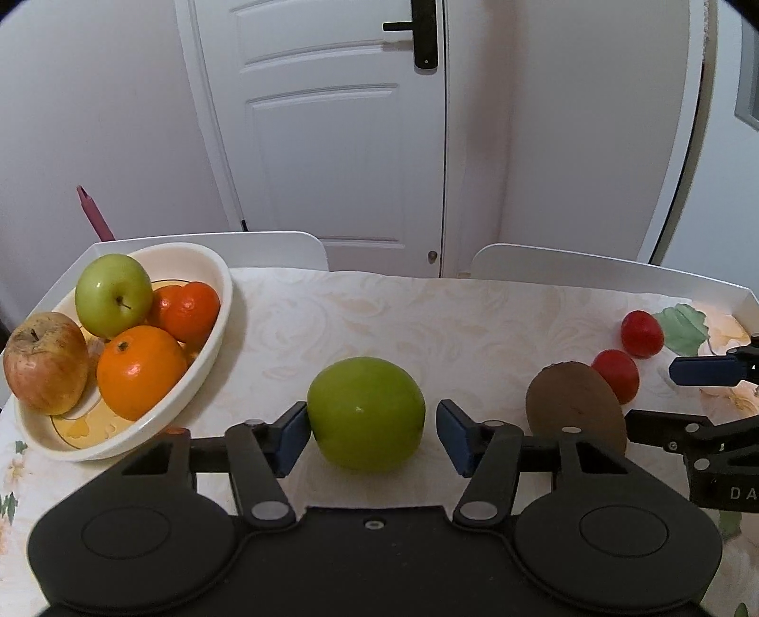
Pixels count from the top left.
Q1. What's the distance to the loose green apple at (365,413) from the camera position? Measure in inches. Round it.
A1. That's 5 inches.

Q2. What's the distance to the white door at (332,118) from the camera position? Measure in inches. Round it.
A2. That's 38 inches.

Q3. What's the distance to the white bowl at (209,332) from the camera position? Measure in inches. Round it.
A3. That's 8 inches.

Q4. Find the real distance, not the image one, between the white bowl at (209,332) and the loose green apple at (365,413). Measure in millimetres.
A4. approx 122 millimetres

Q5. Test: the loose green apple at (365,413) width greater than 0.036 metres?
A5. Yes.

